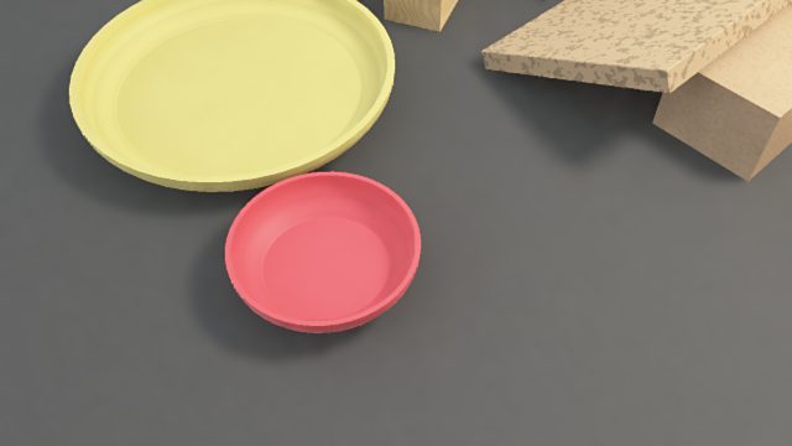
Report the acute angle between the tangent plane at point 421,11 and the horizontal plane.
90°
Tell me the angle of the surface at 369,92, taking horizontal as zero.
29°
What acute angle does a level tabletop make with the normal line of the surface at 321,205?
53°
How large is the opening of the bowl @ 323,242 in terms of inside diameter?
7.9 cm
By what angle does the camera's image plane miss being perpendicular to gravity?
40°
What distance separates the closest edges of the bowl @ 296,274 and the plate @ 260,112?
0.4 cm
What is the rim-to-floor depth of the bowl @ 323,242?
1.6 cm
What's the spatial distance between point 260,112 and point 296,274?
10.9 cm
